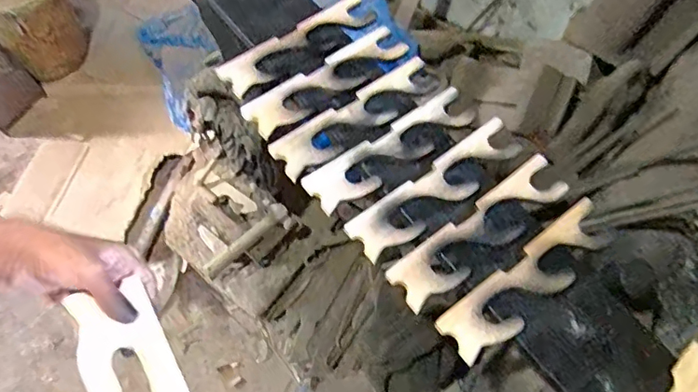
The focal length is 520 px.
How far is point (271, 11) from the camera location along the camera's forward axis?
1.143m

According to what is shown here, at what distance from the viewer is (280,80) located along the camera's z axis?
0.851 m

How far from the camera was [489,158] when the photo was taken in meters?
0.800

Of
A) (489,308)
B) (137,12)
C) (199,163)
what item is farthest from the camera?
(137,12)

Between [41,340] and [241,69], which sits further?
[41,340]

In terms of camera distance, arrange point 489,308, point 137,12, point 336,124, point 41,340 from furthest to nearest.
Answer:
point 137,12
point 41,340
point 336,124
point 489,308

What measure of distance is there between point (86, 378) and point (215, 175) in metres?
1.054

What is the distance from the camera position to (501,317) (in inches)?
26.88

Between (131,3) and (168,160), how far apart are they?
0.638m

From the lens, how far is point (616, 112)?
1.303 meters

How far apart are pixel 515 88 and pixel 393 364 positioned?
852mm

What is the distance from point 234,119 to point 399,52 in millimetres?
419

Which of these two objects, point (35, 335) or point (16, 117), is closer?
point (35, 335)

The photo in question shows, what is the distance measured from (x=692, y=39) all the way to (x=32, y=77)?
6.256 feet

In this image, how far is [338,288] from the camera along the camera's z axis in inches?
56.20

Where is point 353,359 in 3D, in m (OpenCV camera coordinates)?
(0.011, 0.423, 1.357)

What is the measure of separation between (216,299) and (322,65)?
822 mm

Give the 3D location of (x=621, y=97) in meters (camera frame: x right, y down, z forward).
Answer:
(0.666, -0.241, 1.284)

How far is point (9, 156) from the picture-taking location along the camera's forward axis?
1646 millimetres

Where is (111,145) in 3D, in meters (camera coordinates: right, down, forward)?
(-0.750, -0.161, 1.656)

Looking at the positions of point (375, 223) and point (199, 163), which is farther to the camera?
point (199, 163)

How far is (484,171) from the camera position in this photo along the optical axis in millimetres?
790

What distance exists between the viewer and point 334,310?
139.9cm
